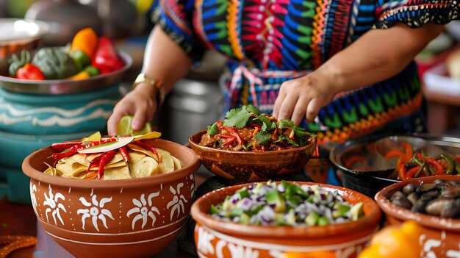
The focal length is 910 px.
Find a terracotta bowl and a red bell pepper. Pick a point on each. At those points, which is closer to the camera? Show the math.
Terracotta bowl: pixel (252, 161), depth ≈ 142.3 cm
Red bell pepper: pixel (106, 56), depth ≈ 204.5 cm
Compare the depths: 142.3 < 204.5
Answer: terracotta bowl
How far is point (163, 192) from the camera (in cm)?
139.7
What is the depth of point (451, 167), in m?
1.548
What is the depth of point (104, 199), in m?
1.372
